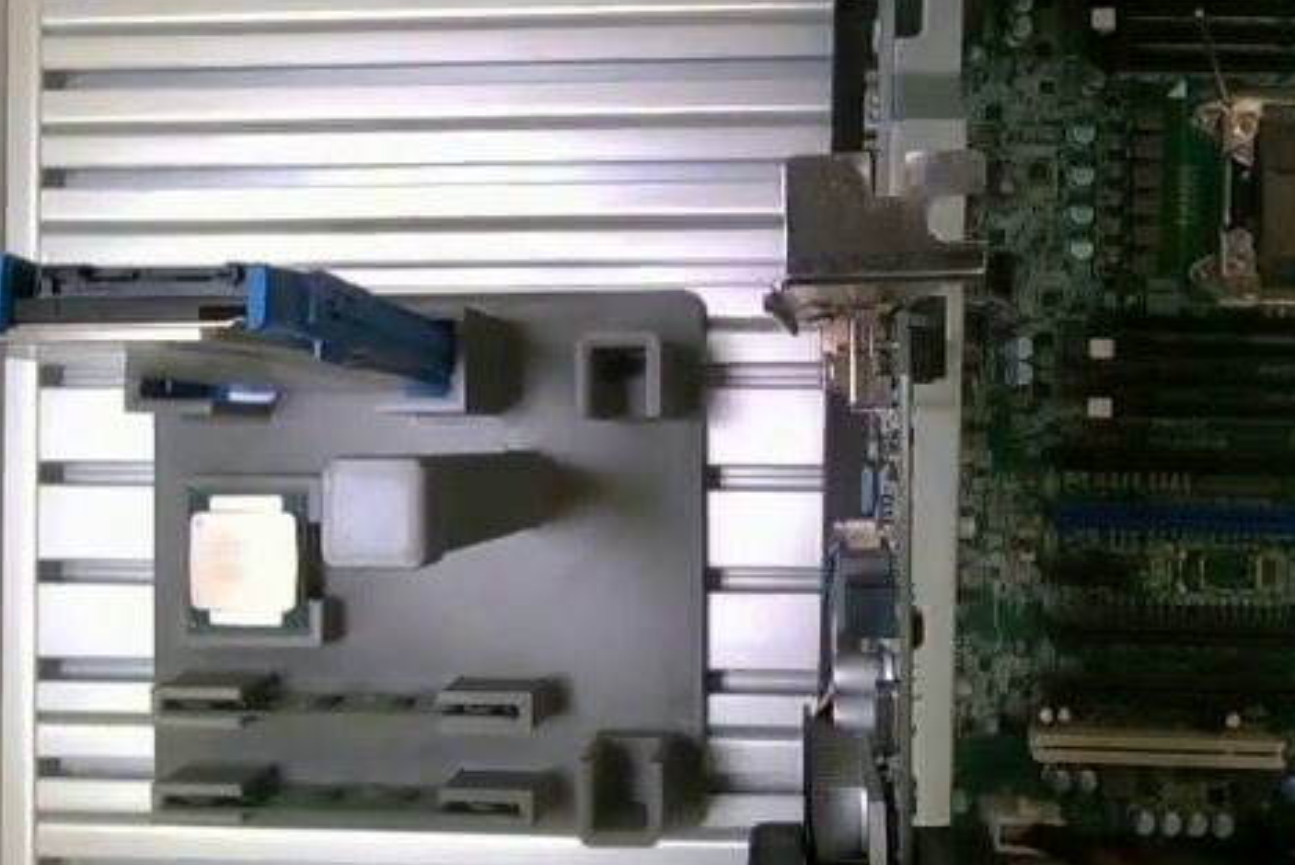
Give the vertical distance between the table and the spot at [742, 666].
roughly 0 inches
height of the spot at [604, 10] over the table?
roughly 0 inches
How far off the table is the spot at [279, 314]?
roughly 6 inches
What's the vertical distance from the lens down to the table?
roughly 16 inches
